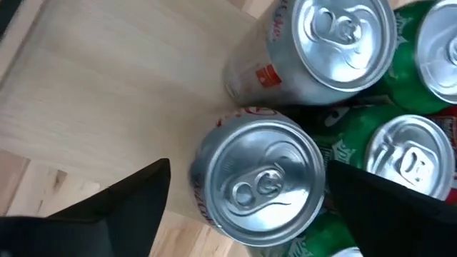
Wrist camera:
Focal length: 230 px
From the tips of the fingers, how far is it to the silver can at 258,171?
1.2 cm.
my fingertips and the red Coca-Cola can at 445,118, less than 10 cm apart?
Nope.
